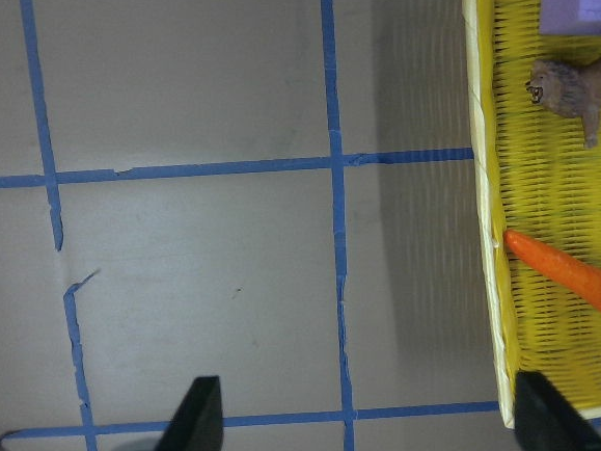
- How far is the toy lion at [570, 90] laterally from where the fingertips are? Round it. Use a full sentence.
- The off-center distance of the toy lion at [570, 90] from the gripper centerline is 17 cm to the right.
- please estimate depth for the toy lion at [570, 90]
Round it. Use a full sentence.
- The toy lion at [570, 90] has a depth from the camera of 36 cm.
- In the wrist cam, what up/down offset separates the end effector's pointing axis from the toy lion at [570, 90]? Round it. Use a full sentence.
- In tool coordinates, the vertical delta from the gripper's pointing axis to the toy lion at [570, 90] is 13 cm up.
